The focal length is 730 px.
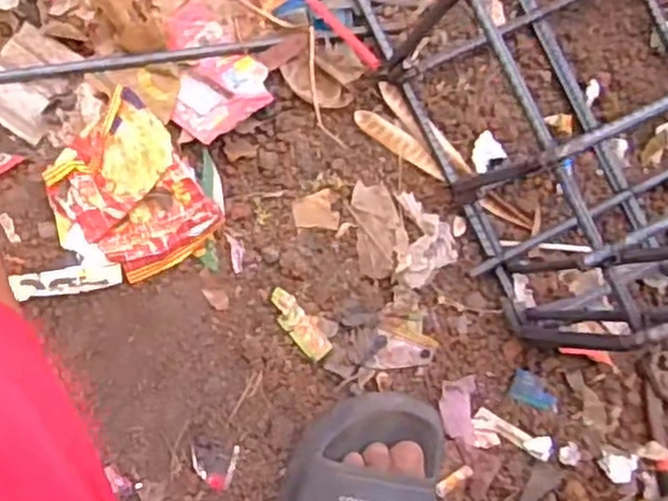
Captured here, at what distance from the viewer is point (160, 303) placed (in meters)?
0.552

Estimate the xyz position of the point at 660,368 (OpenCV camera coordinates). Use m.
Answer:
(0.280, 0.104, 0.655)

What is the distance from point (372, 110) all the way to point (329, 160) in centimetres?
5.4

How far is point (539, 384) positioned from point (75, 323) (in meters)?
0.385

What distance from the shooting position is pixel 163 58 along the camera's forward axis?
1.879ft

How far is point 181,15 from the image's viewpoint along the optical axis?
0.583 m

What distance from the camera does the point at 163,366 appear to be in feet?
1.828

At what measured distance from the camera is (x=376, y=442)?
0.567 meters

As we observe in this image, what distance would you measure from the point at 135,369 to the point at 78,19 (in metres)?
0.270

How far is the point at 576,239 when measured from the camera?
64.1cm

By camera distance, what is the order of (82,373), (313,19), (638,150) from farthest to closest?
(638,150)
(313,19)
(82,373)

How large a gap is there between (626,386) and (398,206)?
0.841 feet

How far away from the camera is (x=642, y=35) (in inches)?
26.50

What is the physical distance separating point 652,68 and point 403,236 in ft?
0.880

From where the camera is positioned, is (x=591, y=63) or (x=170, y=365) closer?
(x=170, y=365)

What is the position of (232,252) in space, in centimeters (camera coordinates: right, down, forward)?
(-8.0, 0.2, 56.9)

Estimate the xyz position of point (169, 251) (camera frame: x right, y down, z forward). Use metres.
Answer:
(-0.123, 0.001, 0.541)

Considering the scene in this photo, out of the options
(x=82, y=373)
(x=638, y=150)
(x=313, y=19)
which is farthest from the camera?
(x=638, y=150)

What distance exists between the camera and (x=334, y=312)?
58.4cm

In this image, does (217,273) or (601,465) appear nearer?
(217,273)

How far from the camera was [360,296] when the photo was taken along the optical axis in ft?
1.933

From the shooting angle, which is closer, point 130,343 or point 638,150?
point 130,343

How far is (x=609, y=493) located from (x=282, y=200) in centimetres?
37.2
